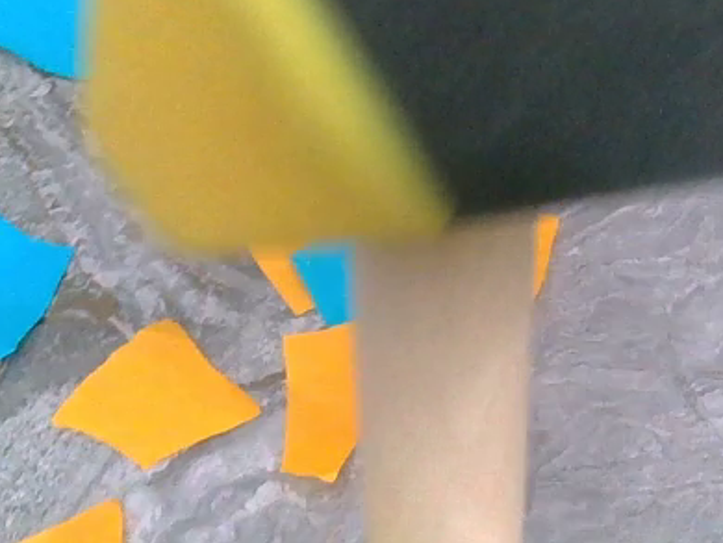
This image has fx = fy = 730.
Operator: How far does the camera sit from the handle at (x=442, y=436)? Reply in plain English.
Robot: In this image, the depth of the handle at (x=442, y=436) is roughly 2.6 in.
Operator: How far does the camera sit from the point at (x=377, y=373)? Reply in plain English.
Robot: In this image, the depth of the point at (x=377, y=373) is roughly 2.7 in.
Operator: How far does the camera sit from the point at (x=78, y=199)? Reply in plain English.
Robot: In this image, the depth of the point at (x=78, y=199) is roughly 12.0 in.
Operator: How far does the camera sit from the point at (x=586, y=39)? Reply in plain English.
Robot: In this image, the depth of the point at (x=586, y=39) is roughly 1.7 in.
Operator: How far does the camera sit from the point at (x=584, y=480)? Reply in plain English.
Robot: In this image, the depth of the point at (x=584, y=480) is roughly 8.9 in.
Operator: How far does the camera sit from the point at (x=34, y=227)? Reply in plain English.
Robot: In this image, the depth of the point at (x=34, y=227) is roughly 11.8 in.
